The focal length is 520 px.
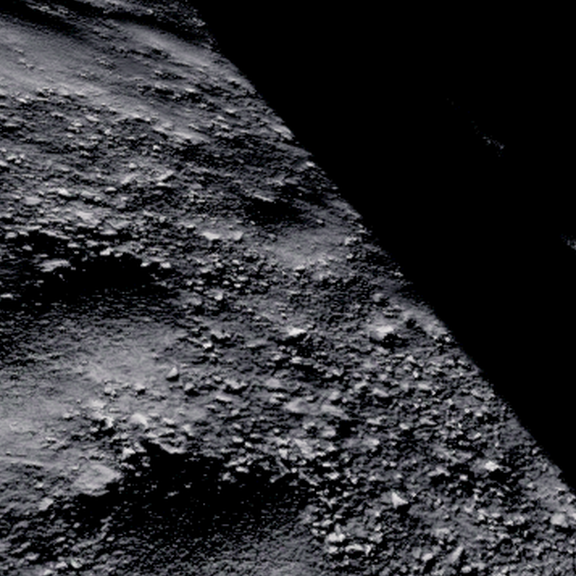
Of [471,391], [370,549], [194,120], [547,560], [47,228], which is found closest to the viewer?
[370,549]

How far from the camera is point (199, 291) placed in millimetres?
2414

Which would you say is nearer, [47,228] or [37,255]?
[37,255]

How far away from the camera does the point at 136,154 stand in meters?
3.13

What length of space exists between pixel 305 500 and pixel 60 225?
1615mm

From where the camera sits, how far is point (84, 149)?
2.95m

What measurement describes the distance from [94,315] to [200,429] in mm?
639

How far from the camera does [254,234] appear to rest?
2.98m

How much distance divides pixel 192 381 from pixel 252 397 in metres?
0.24

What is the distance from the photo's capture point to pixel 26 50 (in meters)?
3.60

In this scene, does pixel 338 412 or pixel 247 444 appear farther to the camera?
pixel 338 412

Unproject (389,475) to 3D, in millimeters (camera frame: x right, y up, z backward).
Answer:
(411, -760, -2009)

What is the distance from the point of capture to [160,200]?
2.86 meters

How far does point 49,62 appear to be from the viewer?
3.60 metres

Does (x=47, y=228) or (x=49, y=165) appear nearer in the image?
(x=47, y=228)

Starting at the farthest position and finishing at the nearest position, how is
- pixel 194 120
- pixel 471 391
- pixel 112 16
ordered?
1. pixel 112 16
2. pixel 194 120
3. pixel 471 391

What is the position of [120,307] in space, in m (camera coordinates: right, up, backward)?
(-0.68, -0.09, -2.14)

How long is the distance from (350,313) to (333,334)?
248 millimetres

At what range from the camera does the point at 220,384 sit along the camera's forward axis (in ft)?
6.66

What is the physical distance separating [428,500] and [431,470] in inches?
6.4

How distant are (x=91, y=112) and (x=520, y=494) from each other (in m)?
3.18

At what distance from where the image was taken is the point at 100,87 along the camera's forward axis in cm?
361

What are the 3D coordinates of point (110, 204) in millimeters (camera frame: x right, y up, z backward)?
(-880, 405, -2659)
